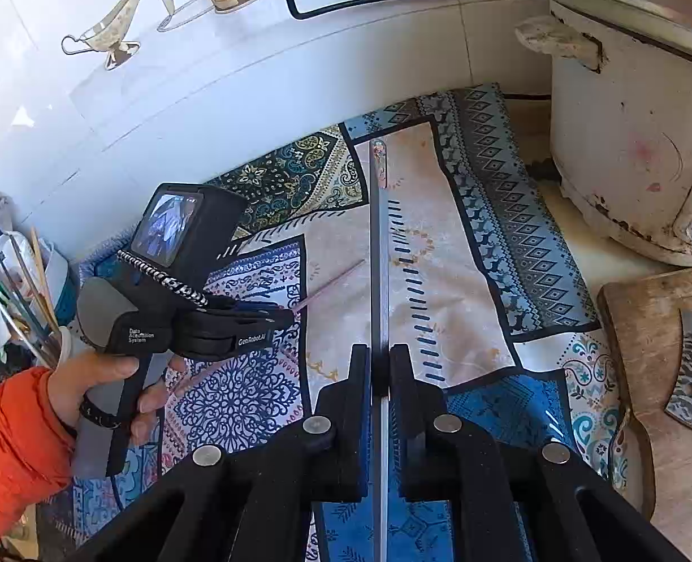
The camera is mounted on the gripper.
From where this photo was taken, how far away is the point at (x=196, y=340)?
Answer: Roughly 18.0 cm.
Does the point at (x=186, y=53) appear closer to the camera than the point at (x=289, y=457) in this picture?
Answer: No.
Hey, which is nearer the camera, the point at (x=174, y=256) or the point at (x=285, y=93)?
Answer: The point at (x=174, y=256).
